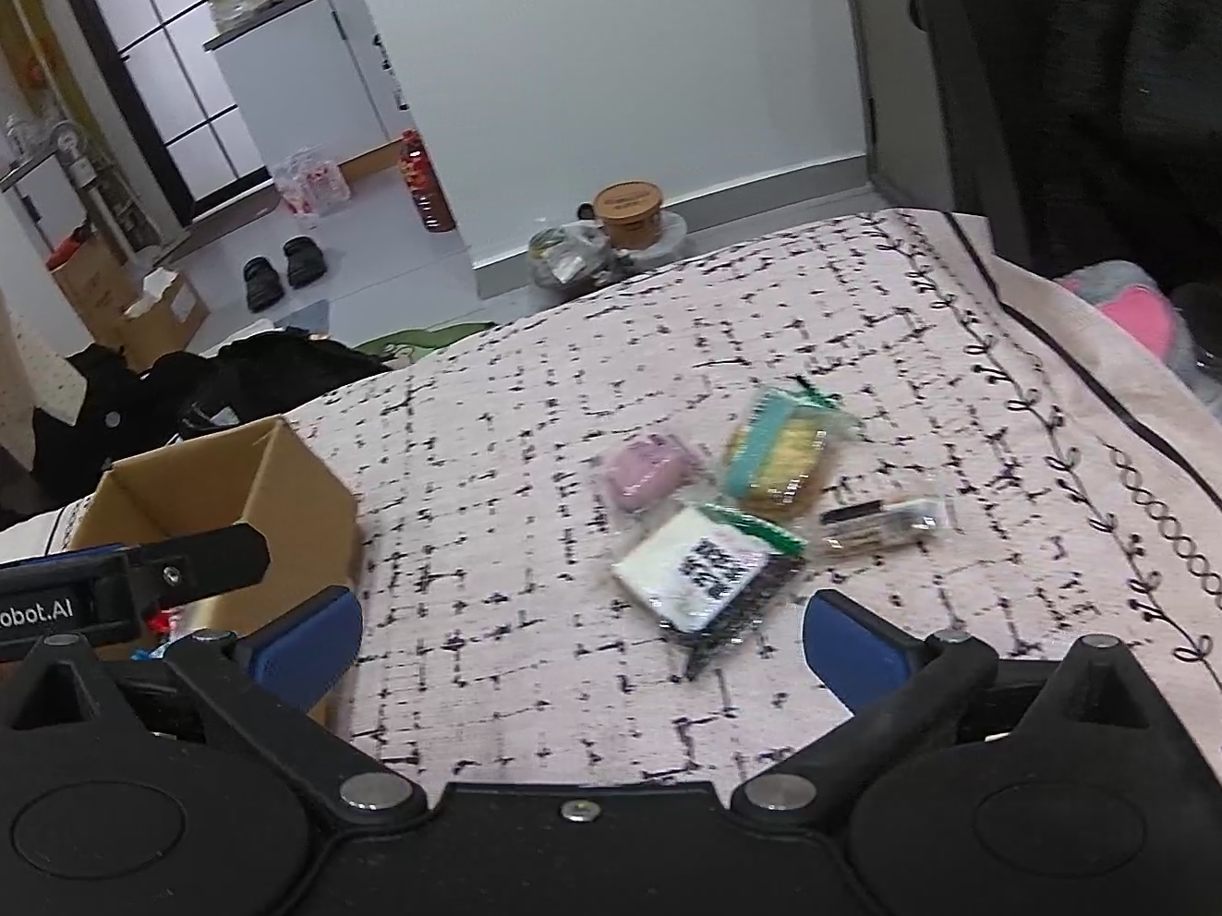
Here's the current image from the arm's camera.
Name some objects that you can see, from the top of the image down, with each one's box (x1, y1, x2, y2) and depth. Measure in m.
1. red bottle: [401, 129, 456, 233]; 1.666 m
2. clear plastic bag: [293, 149, 352, 216]; 2.183 m
3. clear plastic bag: [270, 158, 320, 227]; 2.217 m
4. brown round container: [594, 182, 664, 250]; 1.253 m
5. clear plastic bag: [527, 223, 616, 296]; 1.261 m
6. black slipper: [284, 236, 328, 289]; 1.811 m
7. cardboard box: [52, 237, 139, 349]; 1.627 m
8. black slipper: [243, 258, 285, 313]; 1.793 m
9. pink gray plush slipper: [1059, 260, 1198, 381]; 0.267 m
10. cardboard box: [121, 270, 209, 371]; 1.721 m
11. small clear plastic package: [720, 381, 857, 521]; 0.303 m
12. cardboard box: [71, 417, 361, 635]; 0.310 m
13. pink packaged item: [602, 432, 699, 513]; 0.333 m
14. small clear plastic package: [808, 482, 951, 559]; 0.255 m
15. small clear plastic package: [613, 504, 805, 681]; 0.277 m

